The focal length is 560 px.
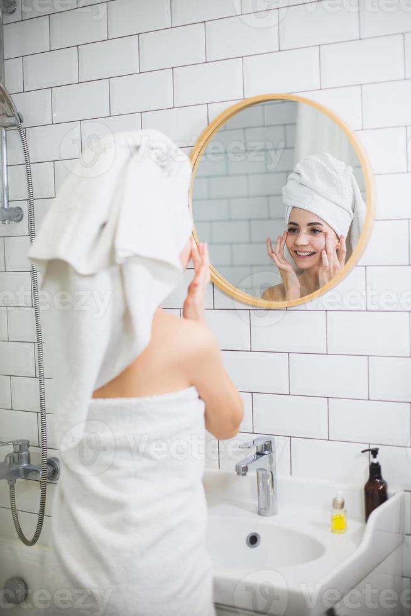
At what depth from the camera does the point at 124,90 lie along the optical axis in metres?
1.56

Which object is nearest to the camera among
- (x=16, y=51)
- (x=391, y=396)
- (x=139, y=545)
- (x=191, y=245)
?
(x=139, y=545)

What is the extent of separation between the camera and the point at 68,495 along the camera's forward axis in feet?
3.29

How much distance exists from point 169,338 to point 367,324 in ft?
1.90

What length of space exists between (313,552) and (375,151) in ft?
3.05

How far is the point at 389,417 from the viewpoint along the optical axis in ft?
4.39

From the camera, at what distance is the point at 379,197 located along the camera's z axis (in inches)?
51.6

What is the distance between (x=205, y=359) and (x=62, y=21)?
119cm

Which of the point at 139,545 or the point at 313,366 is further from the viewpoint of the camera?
the point at 313,366

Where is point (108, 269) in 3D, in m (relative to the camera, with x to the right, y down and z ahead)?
(-0.16, -0.06, 0.91)

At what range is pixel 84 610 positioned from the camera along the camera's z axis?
3.15ft

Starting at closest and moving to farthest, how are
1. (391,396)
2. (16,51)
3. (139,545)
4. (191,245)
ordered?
(139,545)
(191,245)
(391,396)
(16,51)

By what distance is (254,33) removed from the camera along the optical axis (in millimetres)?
1405

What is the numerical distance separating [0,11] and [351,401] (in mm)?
1481

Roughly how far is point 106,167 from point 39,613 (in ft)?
3.48

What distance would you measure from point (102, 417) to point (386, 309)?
72 cm

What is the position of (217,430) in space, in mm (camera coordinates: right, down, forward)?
(24, 238, 1097)

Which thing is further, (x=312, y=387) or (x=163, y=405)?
(x=312, y=387)

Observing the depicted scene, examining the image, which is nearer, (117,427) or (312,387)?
(117,427)

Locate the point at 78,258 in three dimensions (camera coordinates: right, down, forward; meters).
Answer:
(-0.20, -0.08, 0.88)

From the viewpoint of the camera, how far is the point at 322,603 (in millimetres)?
1034

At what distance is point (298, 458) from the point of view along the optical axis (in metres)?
1.43

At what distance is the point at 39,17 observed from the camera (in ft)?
5.44
